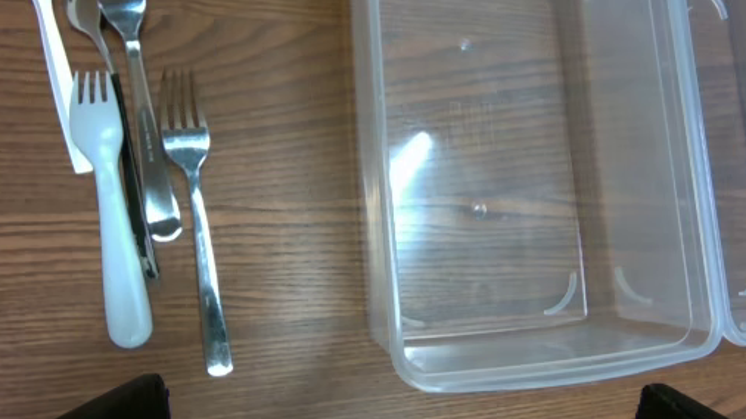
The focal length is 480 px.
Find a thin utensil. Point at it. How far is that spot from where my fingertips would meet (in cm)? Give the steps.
Where the fingertips would meet: at (398, 398), depth ≈ 9.5 cm
Thin utensil: at (96, 115), depth ≈ 26.4 cm
Ahead = object depth − fingertip depth = 26.4 − 9.5 = 16.9 cm
Right of the fingertips ≈ -17.0 cm
Down from the fingertips ≈ -9.7 cm
Total distance = √(ahead² + right² + down²) = √(16.9² + (-17.0)² + (-9.7)²) = 25.9 cm
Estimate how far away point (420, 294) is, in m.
0.313
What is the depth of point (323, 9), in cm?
32.1
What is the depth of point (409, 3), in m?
0.339
